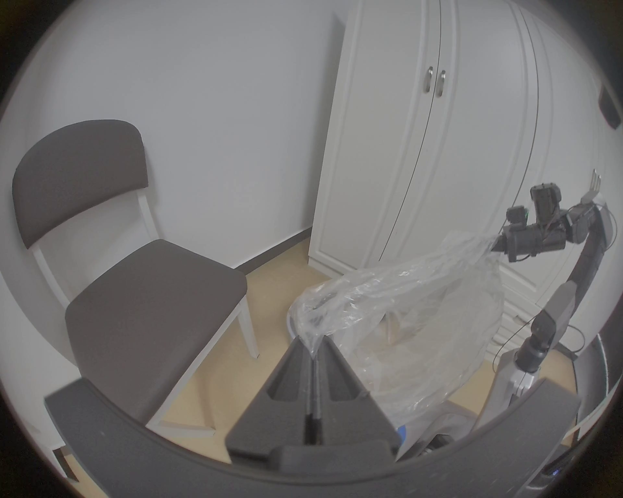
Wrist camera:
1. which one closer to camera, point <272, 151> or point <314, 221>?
point <272, 151>
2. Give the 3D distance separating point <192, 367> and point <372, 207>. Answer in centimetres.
77.4
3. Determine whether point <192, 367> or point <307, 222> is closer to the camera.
point <192, 367>
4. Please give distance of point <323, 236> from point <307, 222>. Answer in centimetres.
40.4
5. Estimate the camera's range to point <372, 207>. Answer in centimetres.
69.1
